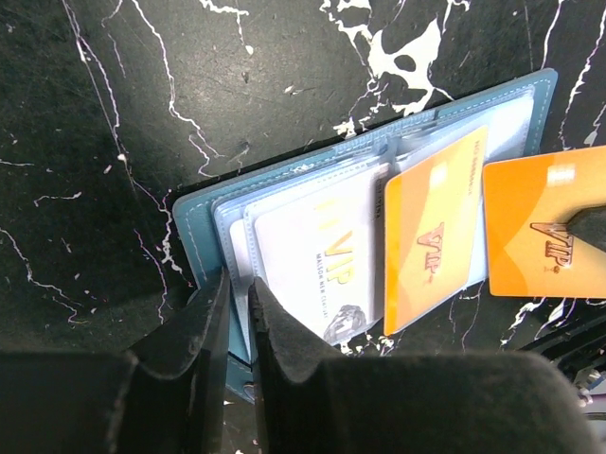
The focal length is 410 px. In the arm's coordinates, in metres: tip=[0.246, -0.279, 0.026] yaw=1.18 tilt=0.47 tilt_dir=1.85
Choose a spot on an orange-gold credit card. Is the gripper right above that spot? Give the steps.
Orange-gold credit card: pixel (544, 264)
Going straight down, the gripper lands at: (236, 279)
Offset right in the picture ~ 0.143 m
Offset up in the picture ~ -0.018 m, ignoring height (the point only appears above the landing spot because of the viewpoint)
Picture right, in the arm's axes = (cos(yaw), sin(yaw)) = (cos(1.18), sin(1.18)) = (0.381, 0.925)
Picture up, in the arm's axes = (-sin(yaw), cos(yaw)) = (-0.925, 0.381)
Move = offset right * picture right + offset up * picture up = 0.143 * (0.381, 0.925) + (-0.018) * (-0.925, 0.381) = (0.071, 0.125) m
Target = tip + move = (0.246, -0.279) + (0.071, 0.125) = (0.317, -0.154) m
Length of the move = sqrt(0.071**2 + 0.125**2) = 0.144 m
Lined up (within 0.02 m)? 0.144 >= 0.02, so no
